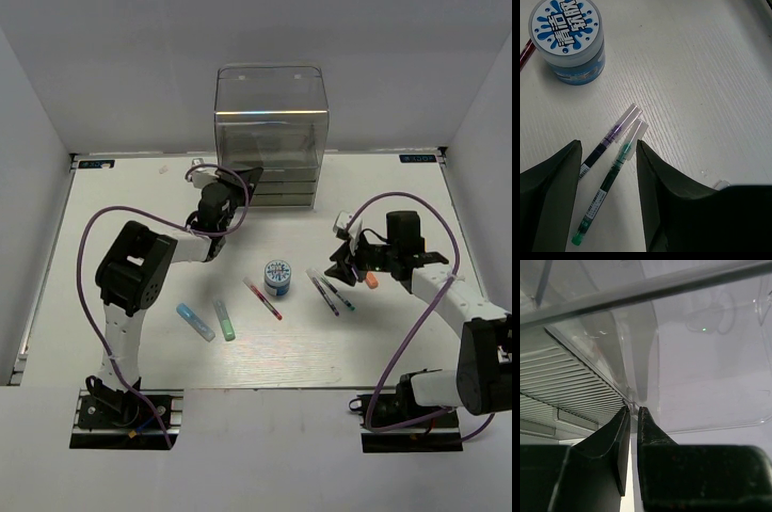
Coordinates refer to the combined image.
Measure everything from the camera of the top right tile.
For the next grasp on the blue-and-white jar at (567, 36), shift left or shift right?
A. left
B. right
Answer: A
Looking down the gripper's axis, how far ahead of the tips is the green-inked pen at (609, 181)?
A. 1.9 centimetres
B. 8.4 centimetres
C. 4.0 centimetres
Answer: A
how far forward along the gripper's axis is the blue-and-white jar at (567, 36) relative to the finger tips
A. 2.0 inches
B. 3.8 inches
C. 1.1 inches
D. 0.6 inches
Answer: B
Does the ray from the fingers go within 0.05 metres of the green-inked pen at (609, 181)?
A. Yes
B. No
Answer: B
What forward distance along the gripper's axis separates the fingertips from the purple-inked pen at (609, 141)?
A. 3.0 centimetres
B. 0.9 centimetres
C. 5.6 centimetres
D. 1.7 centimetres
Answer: C
